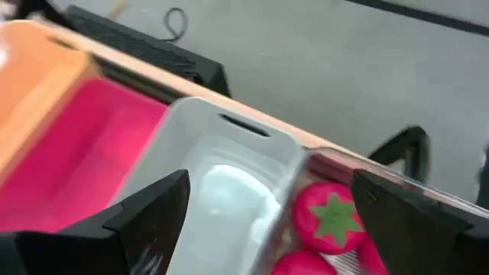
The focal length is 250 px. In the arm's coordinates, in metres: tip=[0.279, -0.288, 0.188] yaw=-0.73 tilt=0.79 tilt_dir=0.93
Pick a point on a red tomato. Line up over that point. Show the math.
Red tomato: pixel (326, 221)
Where the gripper would land: (271, 211)
Error right in the image ≈ 0.049 m
Error up in the image ≈ -0.005 m
Image right, in the arm's axes = (cos(yaw), sin(yaw)) = (cos(-0.73), sin(-0.73)) = (0.745, -0.667)
Image up, in the arm's axes = (-sin(yaw), cos(yaw)) = (0.667, 0.745)
Move = error right × image right + error up × image up = 0.049 × (0.745, -0.667) + (-0.005) × (0.667, 0.745) = (0.033, -0.036) m
Target = tip + move = (0.279, -0.288) + (0.033, -0.036) = (0.312, -0.324) m
Length of the move = √(0.033² + (-0.036)²) = 0.049 m
Lined up before moving (within 0.02 m)? 0.049 ≥ 0.02, so no
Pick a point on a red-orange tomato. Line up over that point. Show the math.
Red-orange tomato: pixel (313, 195)
Where the gripper would land: (271, 211)
Error right in the image ≈ 0.040 m
Error up in the image ≈ 0.018 m
Image right, in the arm's axes = (cos(yaw), sin(yaw)) = (cos(-0.73), sin(-0.73)) = (0.745, -0.667)
Image up, in the arm's axes = (-sin(yaw), cos(yaw)) = (0.667, 0.745)
Move = error right × image right + error up × image up = 0.040 × (0.745, -0.667) + 0.018 × (0.667, 0.745) = (0.042, -0.013) m
Target = tip + move = (0.279, -0.288) + (0.042, -0.013) = (0.321, -0.301) m
Length of the move = √(0.042² + (-0.013)²) = 0.044 m
Lined up before moving (within 0.02 m)? 0.044 ≥ 0.02, so no
